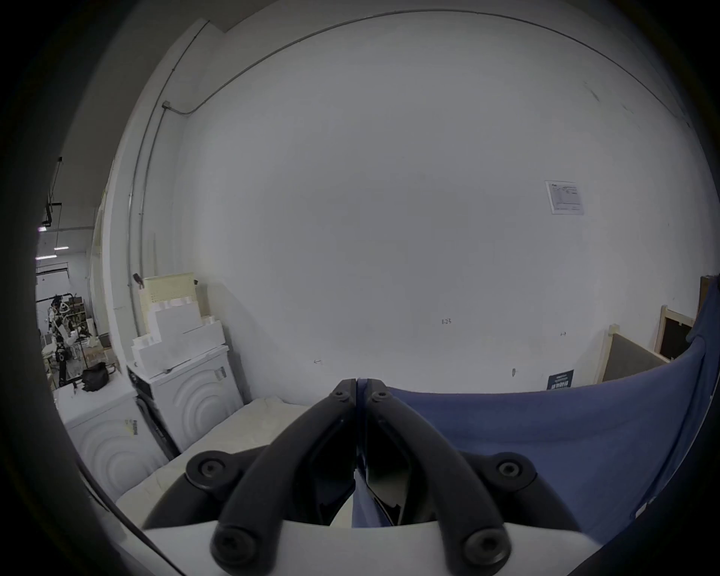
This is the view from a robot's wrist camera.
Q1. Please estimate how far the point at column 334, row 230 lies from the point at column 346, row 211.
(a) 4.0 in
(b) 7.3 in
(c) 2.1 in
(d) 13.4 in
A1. a

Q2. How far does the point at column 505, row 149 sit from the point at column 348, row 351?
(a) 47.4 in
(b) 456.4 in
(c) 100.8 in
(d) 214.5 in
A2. a

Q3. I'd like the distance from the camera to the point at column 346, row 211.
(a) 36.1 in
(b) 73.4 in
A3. a

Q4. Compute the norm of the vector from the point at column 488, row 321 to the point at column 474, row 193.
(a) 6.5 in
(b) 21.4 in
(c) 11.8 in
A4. b

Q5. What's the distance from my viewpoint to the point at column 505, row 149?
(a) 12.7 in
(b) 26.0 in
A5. b

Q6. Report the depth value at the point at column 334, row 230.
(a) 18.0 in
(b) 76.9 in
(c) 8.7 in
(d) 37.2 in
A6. d

